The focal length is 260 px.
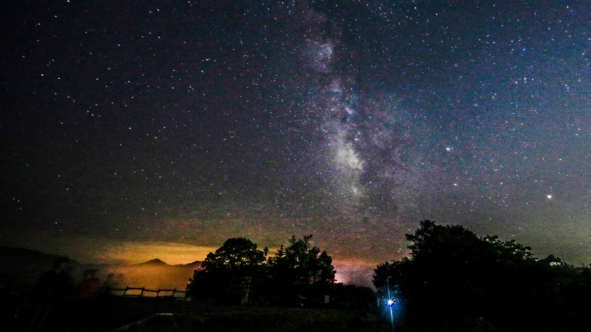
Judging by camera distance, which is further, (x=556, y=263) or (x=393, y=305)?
(x=393, y=305)

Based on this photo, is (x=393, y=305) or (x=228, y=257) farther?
(x=228, y=257)

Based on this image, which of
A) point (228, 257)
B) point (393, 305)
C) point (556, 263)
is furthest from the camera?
point (228, 257)

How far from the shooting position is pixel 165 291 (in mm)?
33250

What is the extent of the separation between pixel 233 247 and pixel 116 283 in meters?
40.5

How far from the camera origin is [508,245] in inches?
661

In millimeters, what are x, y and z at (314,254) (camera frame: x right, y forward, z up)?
(4824, 65750, -22606)

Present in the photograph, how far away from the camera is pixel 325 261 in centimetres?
6850

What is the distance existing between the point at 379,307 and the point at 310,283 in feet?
67.8

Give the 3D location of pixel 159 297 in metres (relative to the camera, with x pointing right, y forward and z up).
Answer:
(-16.14, 30.73, -15.61)

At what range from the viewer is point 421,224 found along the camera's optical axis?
45688 millimetres

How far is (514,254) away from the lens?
14898 mm

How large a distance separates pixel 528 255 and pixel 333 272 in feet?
195

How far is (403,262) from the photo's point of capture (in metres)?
20.9

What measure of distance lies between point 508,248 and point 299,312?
1770cm

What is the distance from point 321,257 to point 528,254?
2206 inches

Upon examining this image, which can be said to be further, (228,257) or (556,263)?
(228,257)

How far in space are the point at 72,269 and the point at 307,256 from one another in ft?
203

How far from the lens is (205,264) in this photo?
177 feet

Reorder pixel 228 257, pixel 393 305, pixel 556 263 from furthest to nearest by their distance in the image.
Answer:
pixel 228 257
pixel 393 305
pixel 556 263

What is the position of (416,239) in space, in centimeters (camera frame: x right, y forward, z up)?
(1674, 3581, -1015)

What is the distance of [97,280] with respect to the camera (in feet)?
29.6

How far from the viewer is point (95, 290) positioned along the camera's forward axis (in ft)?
29.1
